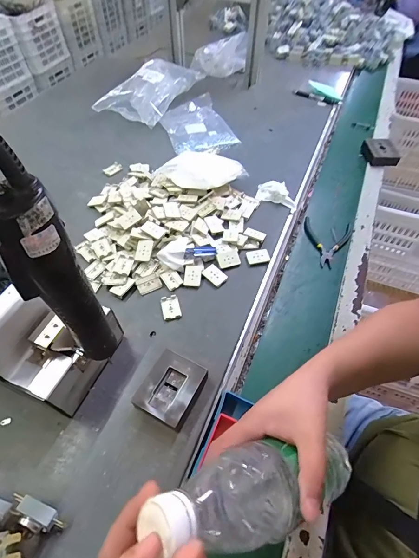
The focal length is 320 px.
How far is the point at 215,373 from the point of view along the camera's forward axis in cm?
43.3

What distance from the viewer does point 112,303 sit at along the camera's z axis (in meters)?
0.49

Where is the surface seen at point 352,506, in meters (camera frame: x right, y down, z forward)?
(0.176, 0.280, 0.389)

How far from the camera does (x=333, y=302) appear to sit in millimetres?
537

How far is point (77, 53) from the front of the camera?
1926 mm

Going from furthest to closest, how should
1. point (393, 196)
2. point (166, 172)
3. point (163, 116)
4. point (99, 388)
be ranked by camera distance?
point (393, 196) → point (163, 116) → point (166, 172) → point (99, 388)

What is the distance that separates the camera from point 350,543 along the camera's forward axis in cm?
37.5

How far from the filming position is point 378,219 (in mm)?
895

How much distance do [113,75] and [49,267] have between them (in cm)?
113.9

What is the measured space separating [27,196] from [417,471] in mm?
453

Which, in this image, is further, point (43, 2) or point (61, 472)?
point (43, 2)

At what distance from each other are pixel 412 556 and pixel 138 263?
19.11 inches

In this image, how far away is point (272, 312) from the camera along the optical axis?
525 millimetres

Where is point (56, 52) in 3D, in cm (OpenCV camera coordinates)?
(-88.8, -132.1, 184.0)

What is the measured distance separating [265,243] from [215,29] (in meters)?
1.10

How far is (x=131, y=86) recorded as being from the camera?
0.78 metres

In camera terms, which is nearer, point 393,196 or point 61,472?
point 61,472

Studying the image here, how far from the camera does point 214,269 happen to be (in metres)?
0.52

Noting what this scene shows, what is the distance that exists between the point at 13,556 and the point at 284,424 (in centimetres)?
28.1

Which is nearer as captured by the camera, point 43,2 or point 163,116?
point 163,116

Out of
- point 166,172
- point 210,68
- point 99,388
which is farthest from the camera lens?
point 210,68

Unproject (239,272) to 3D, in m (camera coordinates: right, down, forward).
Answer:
(0.051, -0.010, 0.529)

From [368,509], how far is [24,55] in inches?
91.92
